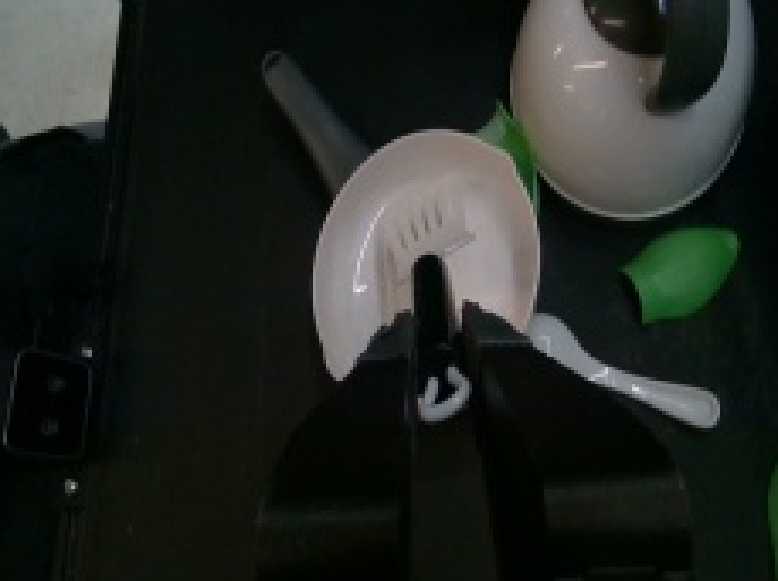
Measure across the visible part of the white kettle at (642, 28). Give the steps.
True size ≈ 11.1 cm
Endpoints: (521, 28), (752, 28)
Size in pixels = 752 − 521 = 231 px
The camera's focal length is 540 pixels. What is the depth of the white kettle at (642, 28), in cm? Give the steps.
Depth = focal length × true size ÷ size in pixels = 540 × 11.1 ÷ 231 = 25.9 cm
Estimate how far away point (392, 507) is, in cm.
7.3
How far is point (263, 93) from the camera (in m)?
0.368
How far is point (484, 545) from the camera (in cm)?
26.7
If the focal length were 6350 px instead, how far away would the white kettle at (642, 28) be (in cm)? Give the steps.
Depth = focal length × true size ÷ size in pixels = 6350 × 11.1 ÷ 231 = 305.1 cm
